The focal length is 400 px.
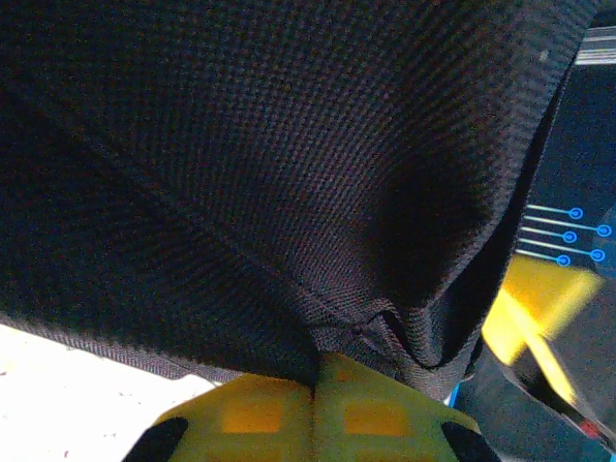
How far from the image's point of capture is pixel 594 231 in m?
0.58

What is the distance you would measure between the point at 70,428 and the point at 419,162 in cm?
15.5

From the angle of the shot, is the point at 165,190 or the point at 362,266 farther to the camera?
the point at 362,266

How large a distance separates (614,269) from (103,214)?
690mm

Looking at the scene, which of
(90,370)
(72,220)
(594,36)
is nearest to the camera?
(72,220)

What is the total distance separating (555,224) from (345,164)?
0.66m

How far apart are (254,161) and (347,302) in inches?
1.59

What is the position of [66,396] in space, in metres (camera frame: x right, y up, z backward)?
(-0.086, -0.059, -0.142)

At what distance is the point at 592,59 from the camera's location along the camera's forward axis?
600 mm

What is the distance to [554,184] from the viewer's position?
621mm

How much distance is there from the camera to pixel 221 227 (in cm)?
6.8

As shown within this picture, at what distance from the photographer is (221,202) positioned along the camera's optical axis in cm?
6.6

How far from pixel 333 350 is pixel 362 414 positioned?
0.03 meters

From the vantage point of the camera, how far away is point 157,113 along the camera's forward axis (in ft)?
0.18

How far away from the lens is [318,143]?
0.07m

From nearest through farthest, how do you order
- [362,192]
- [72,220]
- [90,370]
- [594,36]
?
[72,220] → [362,192] → [90,370] → [594,36]

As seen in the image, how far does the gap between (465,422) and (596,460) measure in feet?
2.20

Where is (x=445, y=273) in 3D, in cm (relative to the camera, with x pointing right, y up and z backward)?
(2.6, -0.8, -7.7)

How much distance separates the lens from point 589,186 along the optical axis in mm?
594

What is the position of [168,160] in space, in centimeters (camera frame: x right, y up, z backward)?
(-2.1, 1.0, -5.9)

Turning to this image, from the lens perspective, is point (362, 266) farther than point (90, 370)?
No

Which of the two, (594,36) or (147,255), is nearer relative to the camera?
(147,255)

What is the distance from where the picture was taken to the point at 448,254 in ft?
0.24
